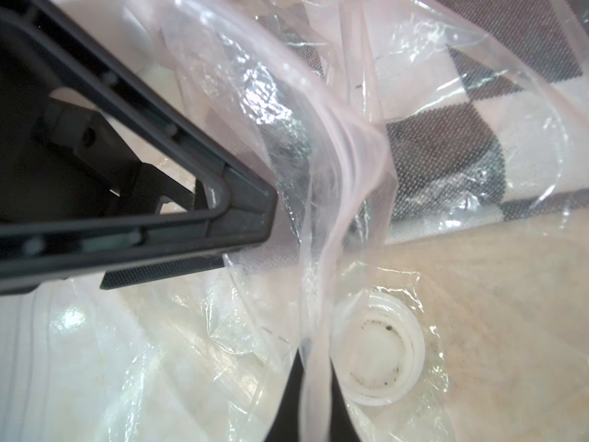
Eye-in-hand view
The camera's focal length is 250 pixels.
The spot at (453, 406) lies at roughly 17.5 centimeters from the camera.
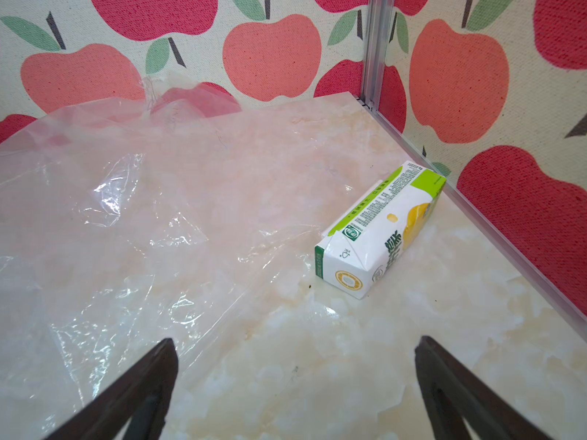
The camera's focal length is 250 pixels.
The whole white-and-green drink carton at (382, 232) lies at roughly 20.3 centimeters from the camera.
